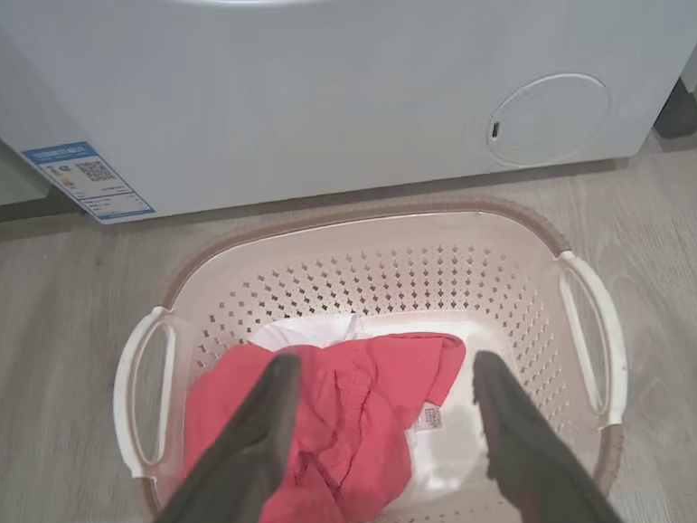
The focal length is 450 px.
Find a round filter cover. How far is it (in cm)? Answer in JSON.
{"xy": [547, 117], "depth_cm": 40.4}
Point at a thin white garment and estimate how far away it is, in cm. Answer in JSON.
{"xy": [303, 330], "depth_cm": 40.7}
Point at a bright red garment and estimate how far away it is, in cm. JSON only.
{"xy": [350, 425], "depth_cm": 33.8}
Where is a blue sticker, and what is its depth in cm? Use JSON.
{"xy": [87, 181], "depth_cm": 42.9}
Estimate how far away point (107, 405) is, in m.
0.444
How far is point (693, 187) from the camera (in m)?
0.478
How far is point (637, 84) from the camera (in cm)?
37.7
